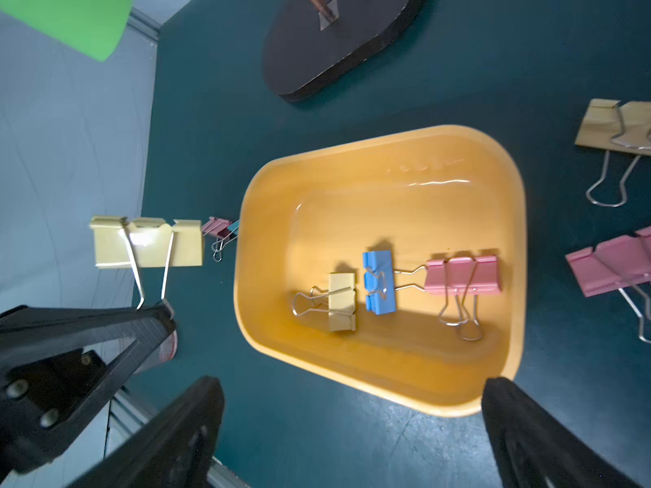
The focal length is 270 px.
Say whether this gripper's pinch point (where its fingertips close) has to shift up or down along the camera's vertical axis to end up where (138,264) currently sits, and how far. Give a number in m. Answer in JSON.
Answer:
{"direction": "up", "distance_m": 0.038}

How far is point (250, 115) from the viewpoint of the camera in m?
0.407

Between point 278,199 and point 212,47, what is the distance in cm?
36.5

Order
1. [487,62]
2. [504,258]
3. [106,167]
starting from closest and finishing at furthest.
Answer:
[504,258]
[487,62]
[106,167]

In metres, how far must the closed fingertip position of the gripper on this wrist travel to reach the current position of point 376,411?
0.186

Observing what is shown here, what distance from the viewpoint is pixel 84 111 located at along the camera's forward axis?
556 millimetres

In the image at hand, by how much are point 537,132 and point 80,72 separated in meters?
0.750

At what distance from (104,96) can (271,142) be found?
44.8 centimetres

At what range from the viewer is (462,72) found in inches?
9.04

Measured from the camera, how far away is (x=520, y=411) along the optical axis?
2.94 inches

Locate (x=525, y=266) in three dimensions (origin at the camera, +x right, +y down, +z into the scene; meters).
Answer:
(0.107, 0.011, 0.139)

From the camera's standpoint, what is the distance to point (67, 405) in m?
0.161

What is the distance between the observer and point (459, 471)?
0.678 feet

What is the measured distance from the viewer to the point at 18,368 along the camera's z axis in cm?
15.0

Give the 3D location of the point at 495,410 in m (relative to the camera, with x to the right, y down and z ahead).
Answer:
(0.057, 0.052, 0.089)

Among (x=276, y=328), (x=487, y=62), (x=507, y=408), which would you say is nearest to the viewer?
(x=507, y=408)

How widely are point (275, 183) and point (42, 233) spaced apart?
0.519 meters

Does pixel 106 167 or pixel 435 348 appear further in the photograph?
pixel 106 167

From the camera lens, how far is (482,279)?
0.629 feet

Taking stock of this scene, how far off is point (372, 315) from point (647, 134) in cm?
22.1

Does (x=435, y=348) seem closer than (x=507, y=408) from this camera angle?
No

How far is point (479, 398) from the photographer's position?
0.149 metres

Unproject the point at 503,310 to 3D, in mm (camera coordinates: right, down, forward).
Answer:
(132, 45, 194)

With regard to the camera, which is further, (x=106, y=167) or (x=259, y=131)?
(x=106, y=167)

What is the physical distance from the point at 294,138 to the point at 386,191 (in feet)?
0.492

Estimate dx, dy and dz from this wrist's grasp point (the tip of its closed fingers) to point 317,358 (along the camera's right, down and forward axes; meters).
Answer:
(-0.013, 0.037, 0.127)

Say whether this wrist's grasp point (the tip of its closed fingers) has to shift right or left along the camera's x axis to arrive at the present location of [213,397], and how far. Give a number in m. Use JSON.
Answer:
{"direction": "left", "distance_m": 0.044}
